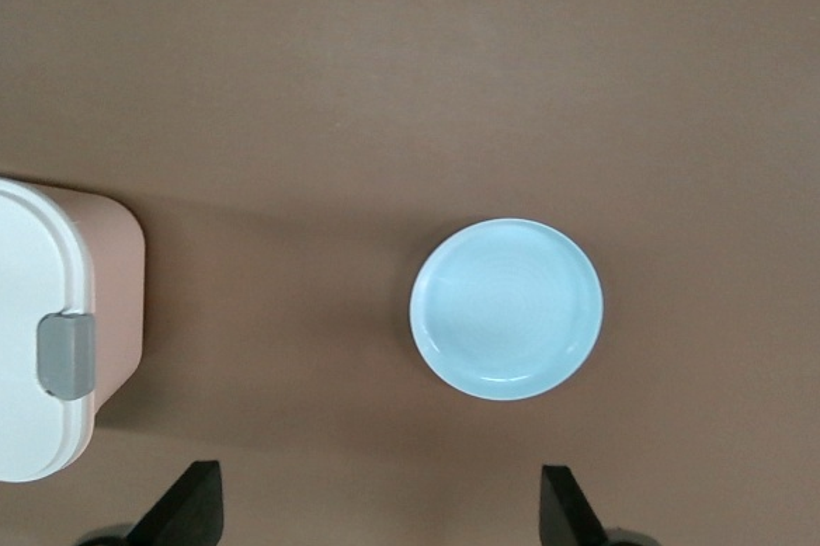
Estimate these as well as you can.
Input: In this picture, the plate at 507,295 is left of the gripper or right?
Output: right
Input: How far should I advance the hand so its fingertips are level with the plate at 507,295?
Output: 37.2cm
